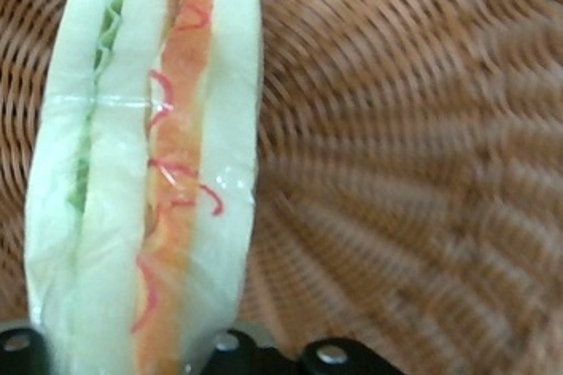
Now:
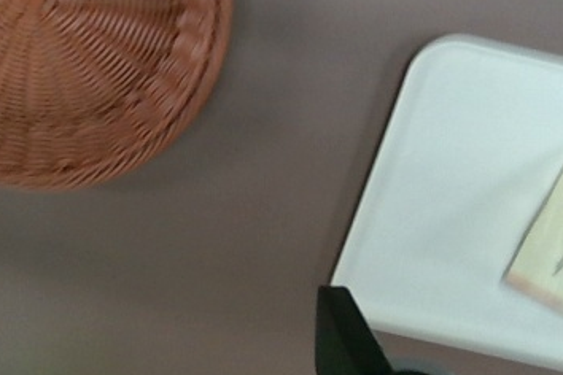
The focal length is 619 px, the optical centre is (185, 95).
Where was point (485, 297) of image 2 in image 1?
out of view
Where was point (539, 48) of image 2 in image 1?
out of view
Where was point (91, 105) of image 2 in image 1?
hidden
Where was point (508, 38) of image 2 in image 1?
out of view
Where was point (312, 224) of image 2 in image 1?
out of view
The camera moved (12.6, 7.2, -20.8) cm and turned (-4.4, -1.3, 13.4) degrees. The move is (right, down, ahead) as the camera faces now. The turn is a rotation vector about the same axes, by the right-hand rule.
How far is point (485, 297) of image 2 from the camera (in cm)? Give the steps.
In image 1: out of view, so can't triangulate
Estimated depth ≈ 53.8 cm
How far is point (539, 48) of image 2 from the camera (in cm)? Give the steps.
In image 1: out of view, so can't triangulate
Estimated depth ≈ 46.1 cm
